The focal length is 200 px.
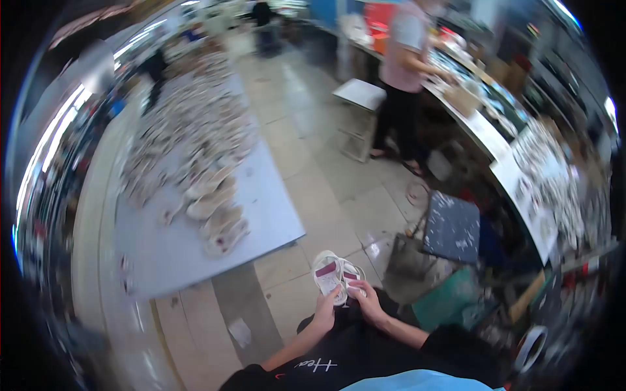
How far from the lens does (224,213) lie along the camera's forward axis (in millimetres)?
737

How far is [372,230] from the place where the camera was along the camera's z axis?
1403 mm

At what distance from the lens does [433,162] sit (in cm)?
155.9

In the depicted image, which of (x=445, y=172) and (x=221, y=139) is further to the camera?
(x=445, y=172)

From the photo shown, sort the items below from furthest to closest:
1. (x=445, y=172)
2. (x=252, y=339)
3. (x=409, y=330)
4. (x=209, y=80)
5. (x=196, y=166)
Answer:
(x=445, y=172)
(x=209, y=80)
(x=252, y=339)
(x=196, y=166)
(x=409, y=330)

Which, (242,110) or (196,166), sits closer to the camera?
(196,166)

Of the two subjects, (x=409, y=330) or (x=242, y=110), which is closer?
(x=409, y=330)

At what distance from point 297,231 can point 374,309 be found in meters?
0.432

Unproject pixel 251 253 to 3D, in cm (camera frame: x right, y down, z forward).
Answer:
(-26.2, 24.3, 70.7)

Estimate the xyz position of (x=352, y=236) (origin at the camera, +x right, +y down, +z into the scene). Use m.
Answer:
(0.232, 0.330, 1.391)

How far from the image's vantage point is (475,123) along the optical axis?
0.883 m

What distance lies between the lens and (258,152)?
2.895 feet

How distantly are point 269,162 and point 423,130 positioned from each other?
1351mm

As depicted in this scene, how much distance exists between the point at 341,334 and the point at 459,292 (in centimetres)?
114.5

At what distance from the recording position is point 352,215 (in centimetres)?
144.4

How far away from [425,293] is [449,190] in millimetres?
930

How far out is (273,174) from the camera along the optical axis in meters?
0.831

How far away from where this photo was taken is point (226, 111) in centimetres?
106.9

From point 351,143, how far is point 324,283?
1.384 metres

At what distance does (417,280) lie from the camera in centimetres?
113.5

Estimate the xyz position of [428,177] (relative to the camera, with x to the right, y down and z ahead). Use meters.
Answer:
(0.964, -0.117, 1.591)

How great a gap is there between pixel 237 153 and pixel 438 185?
63.03 inches

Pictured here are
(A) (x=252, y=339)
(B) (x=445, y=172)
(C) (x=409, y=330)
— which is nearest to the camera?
(C) (x=409, y=330)
